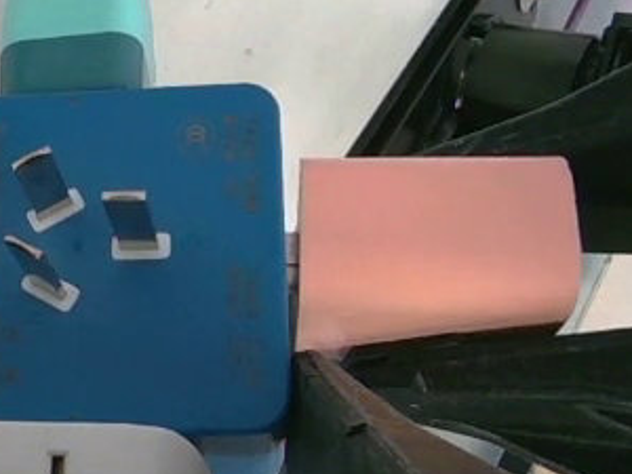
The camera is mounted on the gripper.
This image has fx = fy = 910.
What's the camera's distance to the teal plug @ [74, 1] in inches? If something is missing from the image, reply "None".
Approximately 6.5 inches.
Point [466, 232] closer than 7 inches to the lens?
yes
distance camera point [401, 241]
Answer in inches.
About 5.9 inches.
Find a socket and give the pixel. If something is missing from the image, reply "None".
[95, 262]
